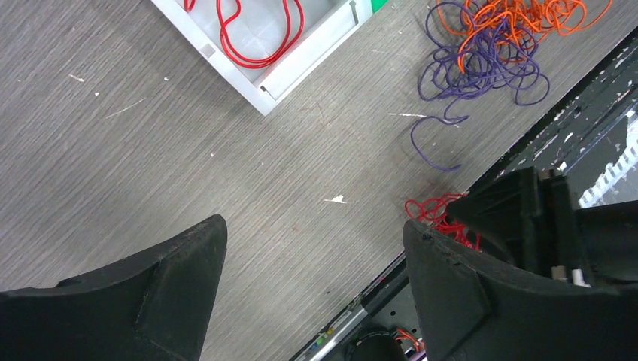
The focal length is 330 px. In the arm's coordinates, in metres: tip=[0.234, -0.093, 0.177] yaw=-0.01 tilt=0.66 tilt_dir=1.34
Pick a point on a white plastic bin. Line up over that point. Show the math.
White plastic bin: pixel (335, 16)
Where the gripper would land: (285, 162)
Error right in the picture ≈ 0.036 m
Error up in the picture ≈ 0.117 m
Picture right, in the arm's axes = (cos(yaw), sin(yaw)) = (cos(-0.01), sin(-0.01)) = (1.000, -0.010)
Picture up, in the arm's axes = (-sin(yaw), cos(yaw)) = (0.010, 1.000)
Move = error right × picture right + error up × picture up = 0.036 × (1.000, -0.010) + 0.117 × (0.010, 1.000) = (0.037, 0.117) m
Target = tip + move = (0.234, -0.093) + (0.037, 0.117) = (0.271, 0.024) m
Length of the move = √(0.037² + 0.117²) = 0.123 m
Lined up before the move (within 0.02 m)? 0.123 ≥ 0.02, so no
